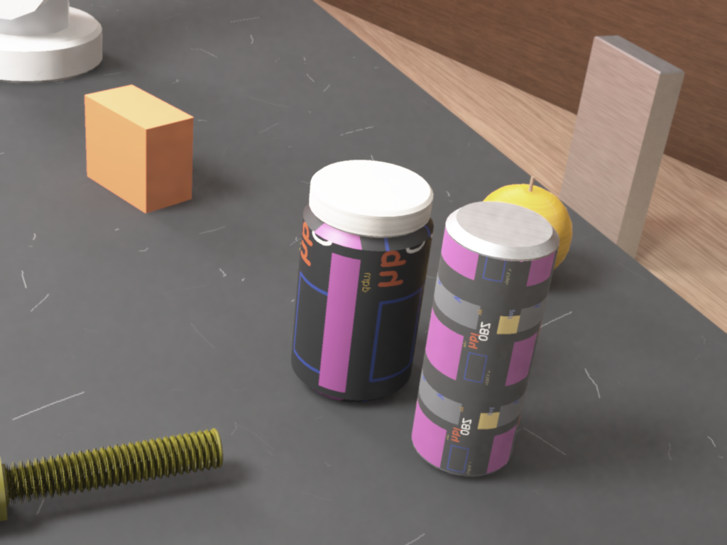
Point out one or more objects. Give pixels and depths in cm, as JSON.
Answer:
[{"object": "jar", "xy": [361, 279], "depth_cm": 52.8}, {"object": "block", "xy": [139, 147], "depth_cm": 71.8}]

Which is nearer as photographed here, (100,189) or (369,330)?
(369,330)

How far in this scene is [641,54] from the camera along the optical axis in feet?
8.38

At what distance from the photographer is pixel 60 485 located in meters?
0.47

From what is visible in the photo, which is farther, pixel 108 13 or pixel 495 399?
pixel 108 13

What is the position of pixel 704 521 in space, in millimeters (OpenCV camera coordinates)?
(170, 124, 519)

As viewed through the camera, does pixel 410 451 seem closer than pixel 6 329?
Yes

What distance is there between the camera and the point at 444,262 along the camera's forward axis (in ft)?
1.59

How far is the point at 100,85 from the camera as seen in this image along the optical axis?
0.94 meters

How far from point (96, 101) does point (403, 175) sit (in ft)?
0.95

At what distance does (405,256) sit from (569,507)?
149mm

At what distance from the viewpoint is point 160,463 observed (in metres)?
0.49

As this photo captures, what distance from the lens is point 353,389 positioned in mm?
562

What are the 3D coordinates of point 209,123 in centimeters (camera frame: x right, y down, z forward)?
(-13.2, -12.7, 88.9)

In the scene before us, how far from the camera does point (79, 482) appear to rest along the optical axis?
47.4 centimetres

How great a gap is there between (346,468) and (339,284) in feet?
0.30

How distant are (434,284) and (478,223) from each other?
217mm

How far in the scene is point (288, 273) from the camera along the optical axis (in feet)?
2.25
